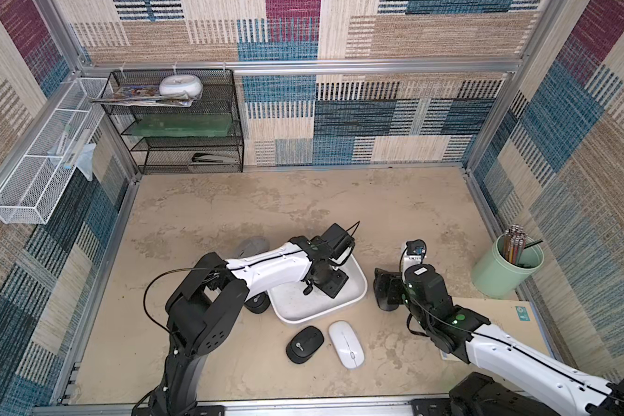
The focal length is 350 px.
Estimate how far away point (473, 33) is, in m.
0.91
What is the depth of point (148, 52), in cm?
93.2
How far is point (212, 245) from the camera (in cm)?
103.9
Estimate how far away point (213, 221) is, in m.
1.09
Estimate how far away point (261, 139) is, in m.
1.17
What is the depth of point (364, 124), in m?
1.15
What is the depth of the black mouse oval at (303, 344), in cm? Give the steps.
Real size ≈ 10.3 cm
Edges: (289, 362), (317, 327)
Size in pixels = √((317 - 289)² + (362 - 327)²) = 45 px
Distance from the camera = focal length × real size / size in pixels = 350 × 10.3 / 45 = 80.1 cm
